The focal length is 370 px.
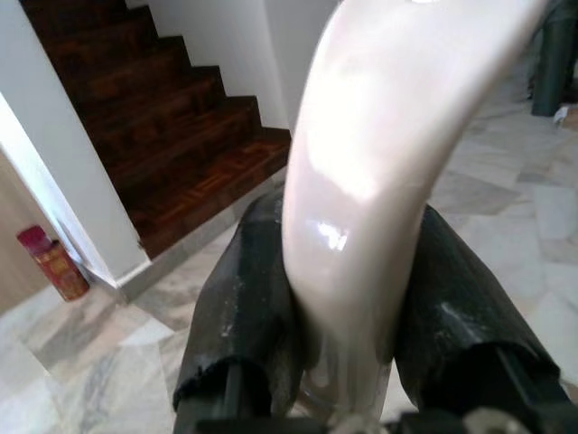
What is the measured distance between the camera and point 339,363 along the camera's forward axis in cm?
6.6

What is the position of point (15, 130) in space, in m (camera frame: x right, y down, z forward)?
(-0.739, -0.216, 0.982)

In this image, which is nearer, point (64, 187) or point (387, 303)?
point (387, 303)

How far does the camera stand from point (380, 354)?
6.7cm

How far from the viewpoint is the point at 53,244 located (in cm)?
128.7

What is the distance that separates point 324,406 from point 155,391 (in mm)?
1071

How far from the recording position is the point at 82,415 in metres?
0.964

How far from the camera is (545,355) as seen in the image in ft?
0.256

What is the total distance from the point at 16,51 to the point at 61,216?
0.526 metres

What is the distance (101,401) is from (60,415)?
0.110 meters

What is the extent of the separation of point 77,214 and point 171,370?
539mm

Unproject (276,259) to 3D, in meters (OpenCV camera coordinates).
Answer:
(-0.002, 0.008, 0.064)

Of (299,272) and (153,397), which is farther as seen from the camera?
(153,397)

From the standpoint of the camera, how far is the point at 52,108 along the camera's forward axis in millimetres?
992

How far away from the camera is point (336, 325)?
61mm

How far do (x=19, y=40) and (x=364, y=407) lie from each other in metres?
1.185

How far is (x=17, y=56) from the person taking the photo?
0.918 meters

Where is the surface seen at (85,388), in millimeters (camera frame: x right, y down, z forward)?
(-581, 500, 1030)

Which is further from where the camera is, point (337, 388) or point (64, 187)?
point (64, 187)

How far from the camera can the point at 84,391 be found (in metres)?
1.023

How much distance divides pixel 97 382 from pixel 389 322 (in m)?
1.220
